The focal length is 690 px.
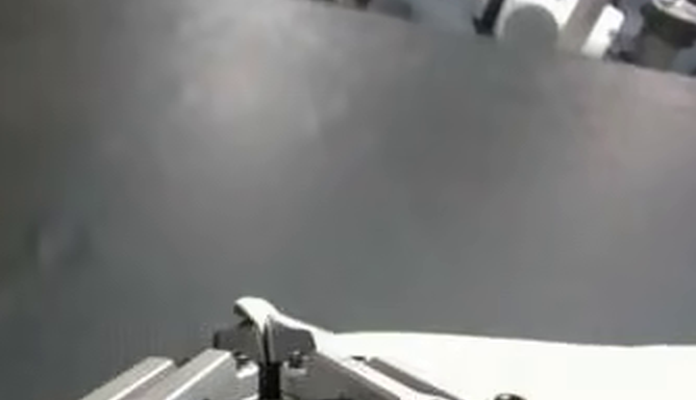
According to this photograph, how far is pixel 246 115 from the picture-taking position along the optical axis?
36.4 cm

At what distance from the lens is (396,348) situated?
0.919 ft

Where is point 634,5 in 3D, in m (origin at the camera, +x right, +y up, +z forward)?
(1.291, 0.894, 3.345)

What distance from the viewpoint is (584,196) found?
1.368 ft

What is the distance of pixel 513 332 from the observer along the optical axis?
30.1 cm

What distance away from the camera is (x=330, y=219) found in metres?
0.32

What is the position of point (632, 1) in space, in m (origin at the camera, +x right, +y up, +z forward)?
(1.282, 0.913, 3.343)

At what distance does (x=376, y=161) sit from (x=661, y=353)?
0.15 metres

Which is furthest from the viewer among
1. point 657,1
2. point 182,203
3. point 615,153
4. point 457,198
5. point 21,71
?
point 657,1

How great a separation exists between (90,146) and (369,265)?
0.14 m

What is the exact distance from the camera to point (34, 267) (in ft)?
0.77

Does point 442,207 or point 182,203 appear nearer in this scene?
point 182,203

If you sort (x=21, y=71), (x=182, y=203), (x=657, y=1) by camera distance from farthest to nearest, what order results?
1. (x=657, y=1)
2. (x=21, y=71)
3. (x=182, y=203)

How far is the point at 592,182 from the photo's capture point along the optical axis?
43.4 cm

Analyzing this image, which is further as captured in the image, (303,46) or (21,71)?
(303,46)

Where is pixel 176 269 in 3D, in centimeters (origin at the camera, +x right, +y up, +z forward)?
(-6.7, -2.7, 26.0)

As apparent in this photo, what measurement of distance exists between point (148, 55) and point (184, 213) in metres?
0.14

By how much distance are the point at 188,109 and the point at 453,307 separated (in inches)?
6.48

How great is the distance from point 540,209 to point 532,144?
70mm

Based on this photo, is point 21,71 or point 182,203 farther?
point 21,71

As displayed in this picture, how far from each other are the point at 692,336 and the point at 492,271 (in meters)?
0.10

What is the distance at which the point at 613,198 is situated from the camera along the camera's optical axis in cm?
42.6

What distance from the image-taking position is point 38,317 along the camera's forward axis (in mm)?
219
